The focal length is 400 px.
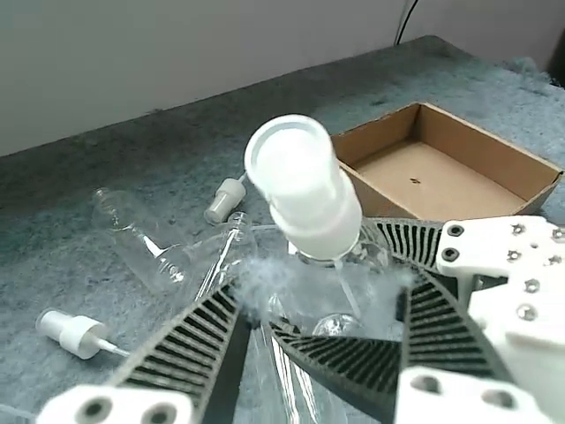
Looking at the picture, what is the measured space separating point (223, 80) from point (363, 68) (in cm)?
21.8

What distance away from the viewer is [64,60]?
406 mm

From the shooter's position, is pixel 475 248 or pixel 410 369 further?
pixel 475 248

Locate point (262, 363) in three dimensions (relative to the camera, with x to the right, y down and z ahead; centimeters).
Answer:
(-1.3, 9.8, 25.7)

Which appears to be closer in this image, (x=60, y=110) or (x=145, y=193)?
(x=145, y=193)

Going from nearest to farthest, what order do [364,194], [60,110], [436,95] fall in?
[364,194] < [60,110] < [436,95]

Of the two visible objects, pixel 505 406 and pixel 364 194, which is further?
pixel 364 194

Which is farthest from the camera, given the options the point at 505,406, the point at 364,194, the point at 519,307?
the point at 364,194

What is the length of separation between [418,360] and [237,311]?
0.158 ft

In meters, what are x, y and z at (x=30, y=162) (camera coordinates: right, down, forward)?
(-0.262, -0.051, 0.416)

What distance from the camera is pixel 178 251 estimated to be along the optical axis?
0.328 meters

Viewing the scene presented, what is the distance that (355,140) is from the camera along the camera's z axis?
401mm

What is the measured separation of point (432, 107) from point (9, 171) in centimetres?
44.3

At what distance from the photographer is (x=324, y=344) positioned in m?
0.135

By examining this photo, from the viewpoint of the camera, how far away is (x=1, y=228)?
34.5cm

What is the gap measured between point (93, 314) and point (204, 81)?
332 millimetres

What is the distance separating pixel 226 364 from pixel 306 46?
552 millimetres

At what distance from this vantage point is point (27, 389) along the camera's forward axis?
0.243 metres

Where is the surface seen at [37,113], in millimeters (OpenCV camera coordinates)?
(-257, -102, 420)

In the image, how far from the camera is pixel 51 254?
32.3cm

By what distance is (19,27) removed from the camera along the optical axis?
1.207 ft

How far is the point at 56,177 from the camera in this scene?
396mm
